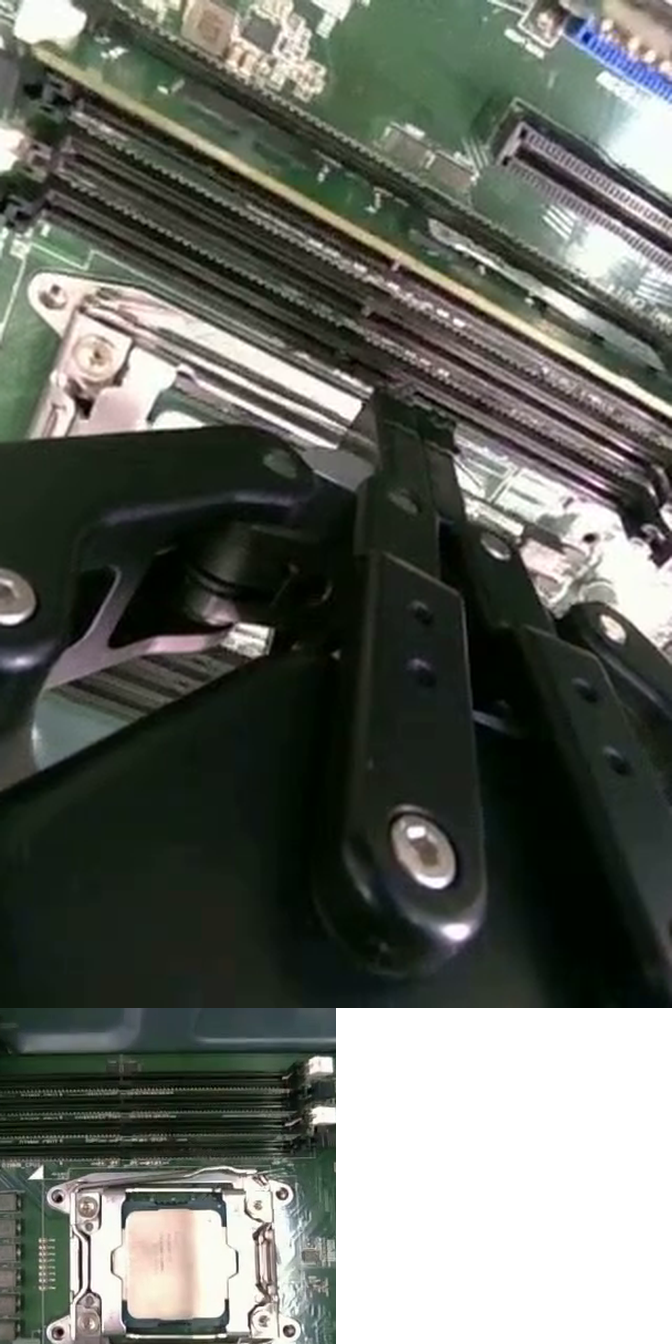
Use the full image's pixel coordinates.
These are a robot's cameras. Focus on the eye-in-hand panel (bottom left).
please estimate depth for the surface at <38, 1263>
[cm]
It's roughly 17.4 cm from the lens.
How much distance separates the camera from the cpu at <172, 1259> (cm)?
About 17.5 cm from the camera.
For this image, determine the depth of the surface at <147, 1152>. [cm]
Roughly 18.7 cm.
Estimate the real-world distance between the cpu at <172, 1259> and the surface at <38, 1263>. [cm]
Roughly 5.5 cm.
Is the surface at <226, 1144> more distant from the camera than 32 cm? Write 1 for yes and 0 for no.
0
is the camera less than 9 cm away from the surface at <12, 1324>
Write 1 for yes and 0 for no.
0
